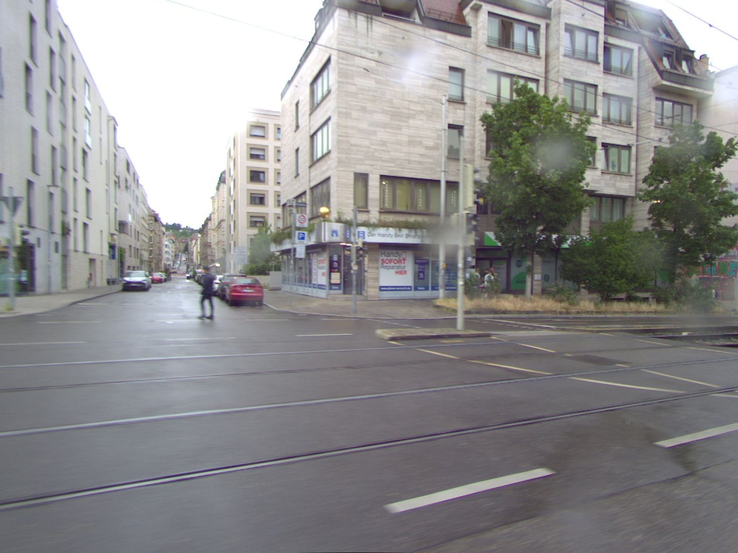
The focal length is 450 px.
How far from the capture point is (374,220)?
2451cm

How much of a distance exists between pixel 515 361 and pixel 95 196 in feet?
144

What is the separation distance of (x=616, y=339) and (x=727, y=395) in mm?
5701

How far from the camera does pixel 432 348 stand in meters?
9.63

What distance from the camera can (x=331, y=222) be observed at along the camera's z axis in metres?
23.2

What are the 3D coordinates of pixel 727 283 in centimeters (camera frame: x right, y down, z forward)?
(2399, 45, 3099)

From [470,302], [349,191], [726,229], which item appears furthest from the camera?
[726,229]

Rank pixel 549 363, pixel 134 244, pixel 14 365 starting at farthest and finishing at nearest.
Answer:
pixel 134 244 > pixel 549 363 > pixel 14 365

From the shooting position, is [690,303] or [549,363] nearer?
[549,363]

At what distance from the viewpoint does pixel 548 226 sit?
74.8 ft

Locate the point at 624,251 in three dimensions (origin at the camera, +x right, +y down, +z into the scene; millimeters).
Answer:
(13263, -1244, 23866)

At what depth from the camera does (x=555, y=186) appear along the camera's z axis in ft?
69.5

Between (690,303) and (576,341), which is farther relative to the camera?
(690,303)

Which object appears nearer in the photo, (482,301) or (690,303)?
(482,301)

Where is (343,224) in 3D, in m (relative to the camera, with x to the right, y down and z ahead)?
(-1.30, -2.51, 22.72)

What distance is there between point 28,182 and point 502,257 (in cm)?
2677

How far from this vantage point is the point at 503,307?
21.2m

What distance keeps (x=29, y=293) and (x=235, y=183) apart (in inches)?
1460

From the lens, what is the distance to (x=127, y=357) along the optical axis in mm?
7701

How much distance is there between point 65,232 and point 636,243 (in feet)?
115

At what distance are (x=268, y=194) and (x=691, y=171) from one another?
45325 mm

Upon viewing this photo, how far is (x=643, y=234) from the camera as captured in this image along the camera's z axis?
27.6 m

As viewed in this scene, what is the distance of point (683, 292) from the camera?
27.4 m
